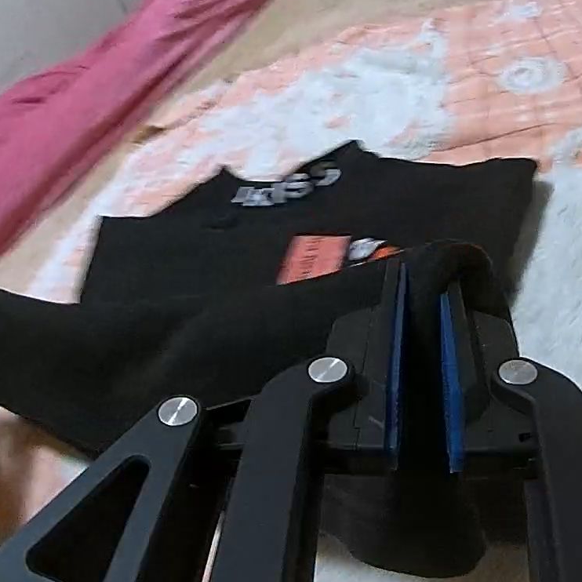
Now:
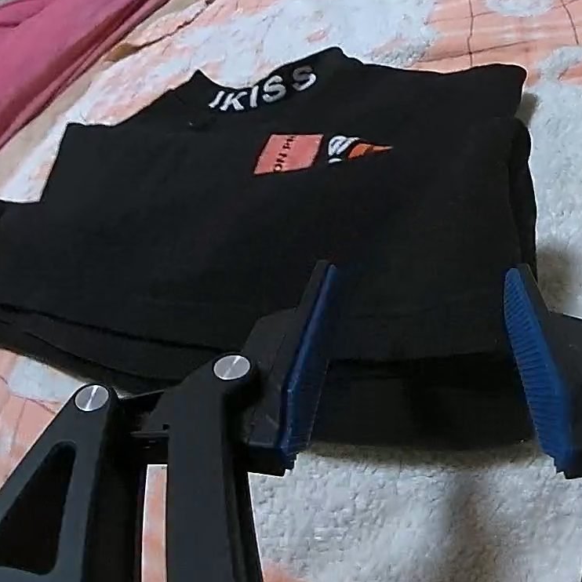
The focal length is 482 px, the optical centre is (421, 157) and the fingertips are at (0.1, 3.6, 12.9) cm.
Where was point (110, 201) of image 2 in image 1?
[148, 301]
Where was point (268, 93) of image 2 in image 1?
[292, 190]
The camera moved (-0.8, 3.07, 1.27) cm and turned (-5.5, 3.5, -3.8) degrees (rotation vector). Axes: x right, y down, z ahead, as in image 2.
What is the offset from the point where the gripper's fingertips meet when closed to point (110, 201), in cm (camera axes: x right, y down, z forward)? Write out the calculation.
Match in image 1: (148, 301)
Lens distortion: too large to triangulate
Estimated depth ~ 28.3 cm
Right of the camera ~ -21.6 cm
Down from the camera ~ 3.0 cm
Offset = (right, down, depth) - fingertips = (-21.6, 3.0, 28.3) - (0.1, 3.6, 12.9) = (-21.7, -0.6, 15.4) cm
Between the fingers? no
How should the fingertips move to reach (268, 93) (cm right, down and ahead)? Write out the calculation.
Match in image 1: (292, 190)
Lens distortion: too large to triangulate
Estimated depth ~ 34.8 cm
Right of the camera ~ -11.5 cm
Down from the camera ~ -4.8 cm
Offset = (right, down, depth) - fingertips = (-11.5, -4.8, 34.8) - (0.1, 3.6, 12.9) = (-11.6, -8.4, 21.9) cm
Between the fingers? no
